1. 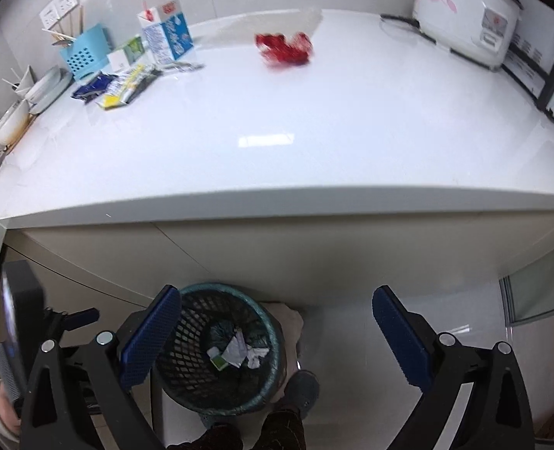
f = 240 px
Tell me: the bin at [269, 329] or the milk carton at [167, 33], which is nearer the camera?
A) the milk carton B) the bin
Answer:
A) the milk carton
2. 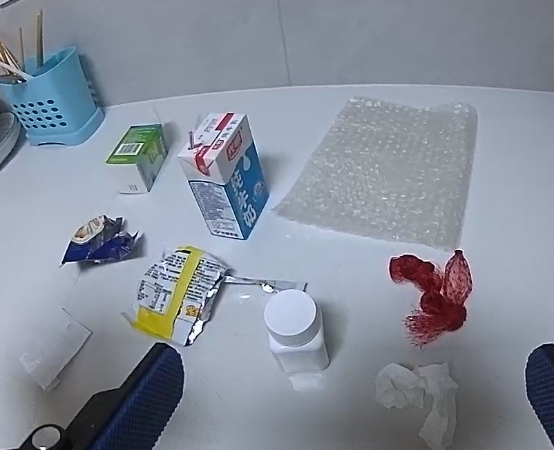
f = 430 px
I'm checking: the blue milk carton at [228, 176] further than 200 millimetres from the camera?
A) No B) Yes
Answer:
B) Yes
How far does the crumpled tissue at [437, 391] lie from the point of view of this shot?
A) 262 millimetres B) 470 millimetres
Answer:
A) 262 millimetres
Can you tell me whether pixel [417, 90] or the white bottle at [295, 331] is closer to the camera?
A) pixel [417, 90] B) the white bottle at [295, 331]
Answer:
B) the white bottle at [295, 331]
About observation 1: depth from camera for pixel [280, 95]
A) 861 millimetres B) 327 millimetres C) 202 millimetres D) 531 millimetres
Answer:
C) 202 millimetres
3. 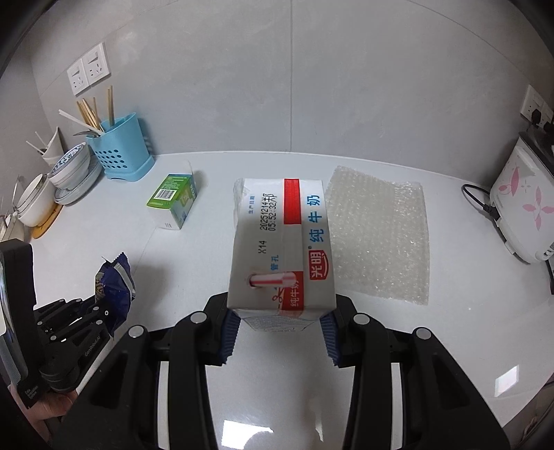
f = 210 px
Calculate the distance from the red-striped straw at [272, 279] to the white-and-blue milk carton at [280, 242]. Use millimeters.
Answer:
15 millimetres
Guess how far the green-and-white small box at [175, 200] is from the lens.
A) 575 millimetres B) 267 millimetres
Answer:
B) 267 millimetres
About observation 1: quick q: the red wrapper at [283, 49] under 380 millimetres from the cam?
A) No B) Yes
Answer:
B) Yes
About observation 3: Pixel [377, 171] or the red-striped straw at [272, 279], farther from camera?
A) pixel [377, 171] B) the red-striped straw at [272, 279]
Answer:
A) pixel [377, 171]
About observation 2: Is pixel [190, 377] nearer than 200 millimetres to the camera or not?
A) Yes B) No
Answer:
B) No
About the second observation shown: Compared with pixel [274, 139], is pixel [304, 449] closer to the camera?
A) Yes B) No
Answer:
A) Yes
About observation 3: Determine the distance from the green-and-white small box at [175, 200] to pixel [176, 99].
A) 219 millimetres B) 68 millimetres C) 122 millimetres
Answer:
A) 219 millimetres
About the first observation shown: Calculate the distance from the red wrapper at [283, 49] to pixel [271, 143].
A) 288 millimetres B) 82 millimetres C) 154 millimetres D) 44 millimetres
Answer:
C) 154 millimetres
